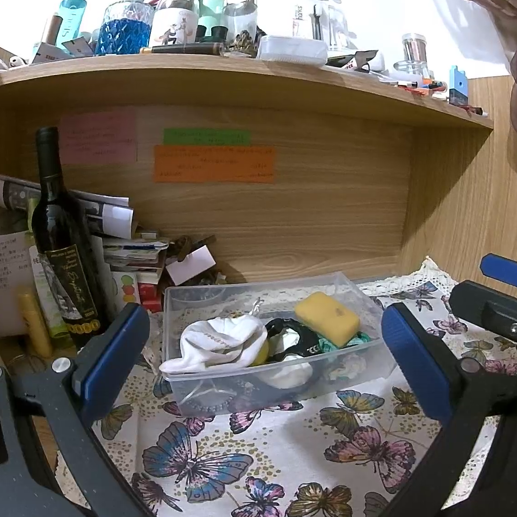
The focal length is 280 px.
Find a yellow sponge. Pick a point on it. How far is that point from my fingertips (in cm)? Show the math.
Where the fingertips would meet: pixel (265, 298), depth ≈ 13.1 cm
Yellow sponge: pixel (327, 319), depth ≈ 27.6 cm
Forward = object depth - fingertip depth = 27.6 - 13.1 = 14.5 cm
Right of the fingertips ≈ 6.5 cm
Down from the fingertips ≈ 6.3 cm
Total distance = √(forward² + right² + down²) = √(14.5² + 6.5² + 6.3²) = 17.1 cm
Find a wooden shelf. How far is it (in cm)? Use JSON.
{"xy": [220, 81], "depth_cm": 26.9}
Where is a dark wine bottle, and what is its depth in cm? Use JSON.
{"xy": [63, 241], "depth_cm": 24.6}
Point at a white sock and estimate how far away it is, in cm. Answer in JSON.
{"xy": [216, 341], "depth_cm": 23.7}
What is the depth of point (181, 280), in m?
0.407
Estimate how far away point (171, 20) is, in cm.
22.2
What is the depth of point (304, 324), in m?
0.297
